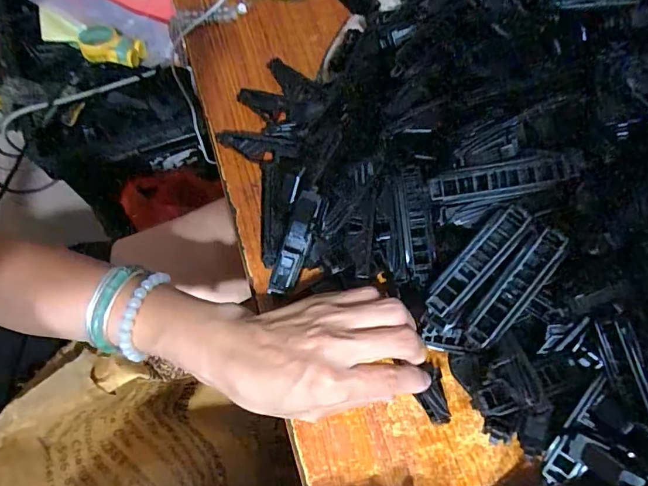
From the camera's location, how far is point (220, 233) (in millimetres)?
424

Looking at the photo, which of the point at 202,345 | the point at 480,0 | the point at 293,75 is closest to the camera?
the point at 202,345

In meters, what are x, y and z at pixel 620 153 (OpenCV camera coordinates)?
(0.154, -0.047, 0.248)

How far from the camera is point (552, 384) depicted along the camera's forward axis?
0.899 ft

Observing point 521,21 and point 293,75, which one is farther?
point 293,75

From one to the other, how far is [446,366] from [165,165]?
2.122ft

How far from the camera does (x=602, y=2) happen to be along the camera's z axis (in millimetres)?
279

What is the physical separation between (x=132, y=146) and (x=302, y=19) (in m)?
0.426

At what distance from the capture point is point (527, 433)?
0.908ft

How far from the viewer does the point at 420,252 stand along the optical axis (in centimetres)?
30.9

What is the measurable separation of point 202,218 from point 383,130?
20.4cm

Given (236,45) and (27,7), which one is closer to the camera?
(236,45)

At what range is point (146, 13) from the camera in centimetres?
79.7

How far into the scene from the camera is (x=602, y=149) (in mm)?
251

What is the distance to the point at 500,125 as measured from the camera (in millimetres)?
275

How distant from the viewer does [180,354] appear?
0.907ft

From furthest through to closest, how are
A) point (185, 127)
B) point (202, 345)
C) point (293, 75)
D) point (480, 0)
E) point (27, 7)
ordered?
1. point (27, 7)
2. point (185, 127)
3. point (293, 75)
4. point (480, 0)
5. point (202, 345)

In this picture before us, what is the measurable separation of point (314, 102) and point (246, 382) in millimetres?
214

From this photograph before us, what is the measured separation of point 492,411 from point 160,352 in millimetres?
203

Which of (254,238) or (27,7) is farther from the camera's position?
(27,7)

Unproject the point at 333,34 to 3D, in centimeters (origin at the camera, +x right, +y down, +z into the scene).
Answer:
(0.8, -18.5, 40.4)

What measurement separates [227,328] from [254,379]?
0.121 ft

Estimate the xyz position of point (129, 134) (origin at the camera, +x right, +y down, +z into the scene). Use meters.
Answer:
(-0.324, -0.179, 0.733)
